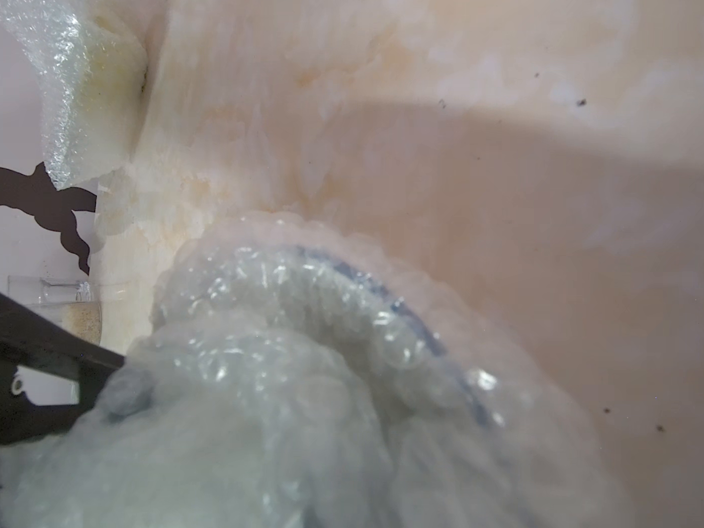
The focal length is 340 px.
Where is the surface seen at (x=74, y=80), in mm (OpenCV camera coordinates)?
(-256, -158, 305)

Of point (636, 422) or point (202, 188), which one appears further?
point (202, 188)

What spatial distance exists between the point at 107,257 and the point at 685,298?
55.7cm

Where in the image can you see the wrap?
(265, 437)

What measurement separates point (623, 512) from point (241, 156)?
0.230m

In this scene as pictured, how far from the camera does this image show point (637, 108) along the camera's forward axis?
0.086m

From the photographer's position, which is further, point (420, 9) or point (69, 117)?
point (69, 117)

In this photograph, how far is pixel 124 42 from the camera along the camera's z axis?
1.037 feet

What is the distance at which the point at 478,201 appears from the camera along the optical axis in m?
0.112

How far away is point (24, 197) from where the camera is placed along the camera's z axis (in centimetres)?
48.7

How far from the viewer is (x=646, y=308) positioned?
3.30 inches

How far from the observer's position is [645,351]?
0.084 meters

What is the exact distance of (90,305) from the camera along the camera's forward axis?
47.9 cm

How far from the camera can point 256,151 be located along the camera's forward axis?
207 millimetres

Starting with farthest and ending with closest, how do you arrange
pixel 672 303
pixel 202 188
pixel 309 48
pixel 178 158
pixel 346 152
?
pixel 178 158, pixel 202 188, pixel 309 48, pixel 346 152, pixel 672 303

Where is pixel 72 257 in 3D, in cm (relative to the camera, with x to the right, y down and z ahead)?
(-45.3, -0.9, 54.0)

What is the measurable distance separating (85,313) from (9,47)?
35.0cm

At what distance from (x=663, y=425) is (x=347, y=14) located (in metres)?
0.179
